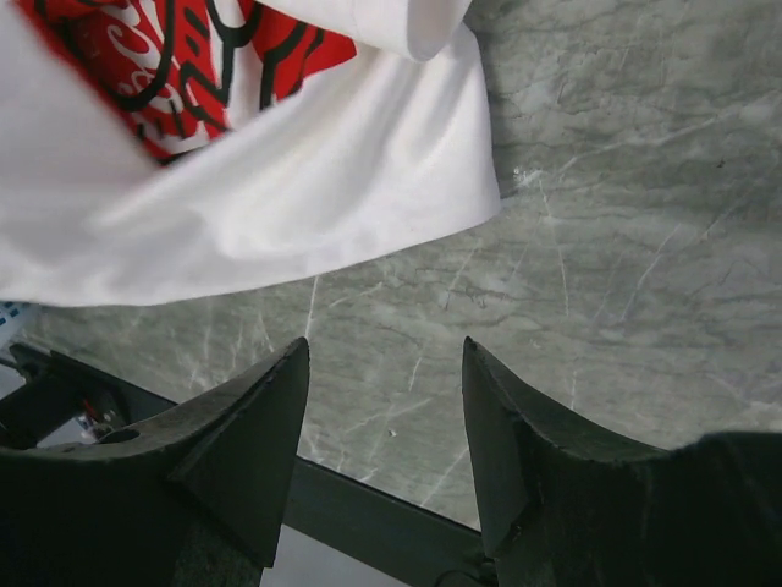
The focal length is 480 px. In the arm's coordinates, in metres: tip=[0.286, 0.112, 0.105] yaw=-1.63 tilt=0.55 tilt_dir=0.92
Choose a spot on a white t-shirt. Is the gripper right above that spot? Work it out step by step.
White t-shirt: pixel (368, 165)
Where the gripper would land: (485, 231)
Error right in the image: about -0.049 m
Error up in the image: about 0.029 m
Image right, in the arm's axes = (cos(yaw), sin(yaw)) = (cos(-1.63), sin(-1.63)) = (-0.059, -0.998)
Image up, in the arm's axes = (-sin(yaw), cos(yaw)) = (0.998, -0.059)
Move = error right * image right + error up * image up = -0.049 * (-0.059, -0.998) + 0.029 * (0.998, -0.059) = (0.032, 0.047) m
New position = tip + move = (0.286, 0.112) + (0.032, 0.047) = (0.318, 0.159) m
Length of the move = sqrt(0.032^2 + 0.047^2) = 0.057 m
Lined up (within 0.02 m)? 0.057 >= 0.02, so no
